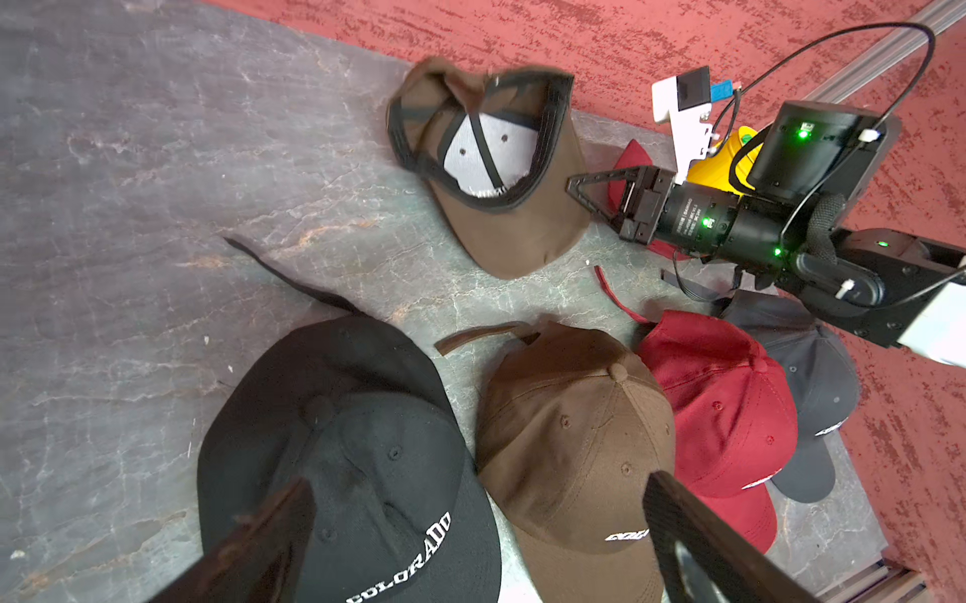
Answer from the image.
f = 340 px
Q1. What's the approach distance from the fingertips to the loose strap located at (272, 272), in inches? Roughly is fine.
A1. 9 inches more.

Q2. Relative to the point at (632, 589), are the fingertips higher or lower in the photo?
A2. The fingertips are higher in the photo.

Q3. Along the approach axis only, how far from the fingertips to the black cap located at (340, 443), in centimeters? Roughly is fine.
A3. Looks like 7 centimeters.

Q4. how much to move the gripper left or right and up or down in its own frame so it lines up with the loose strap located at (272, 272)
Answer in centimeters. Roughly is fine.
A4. The alignment correction needed for the loose strap located at (272, 272) in the gripper frame is 19 centimeters to the left and 3 centimeters down.

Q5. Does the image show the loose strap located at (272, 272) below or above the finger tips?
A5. In the image, the loose strap located at (272, 272) is above the finger tips.

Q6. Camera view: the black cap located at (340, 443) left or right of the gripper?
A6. Left, judging by the image.

